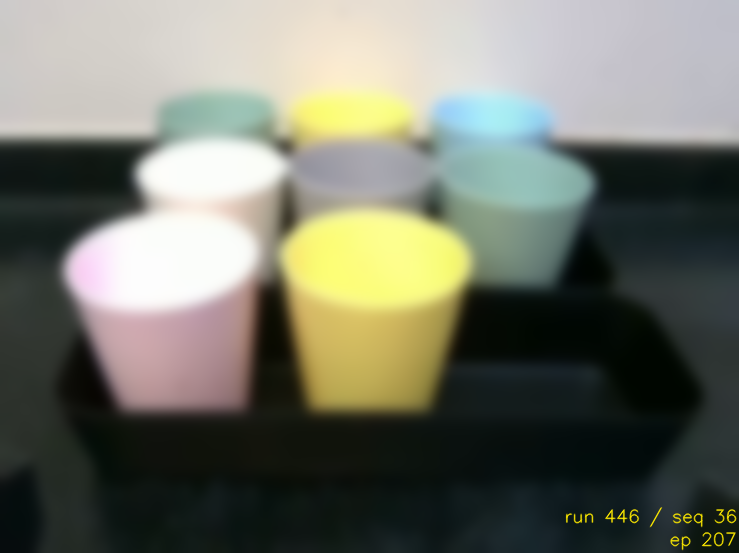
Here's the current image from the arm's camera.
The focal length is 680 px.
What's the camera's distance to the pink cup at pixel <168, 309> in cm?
approximately 23.8 centimeters
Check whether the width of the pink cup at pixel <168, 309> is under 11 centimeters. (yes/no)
yes
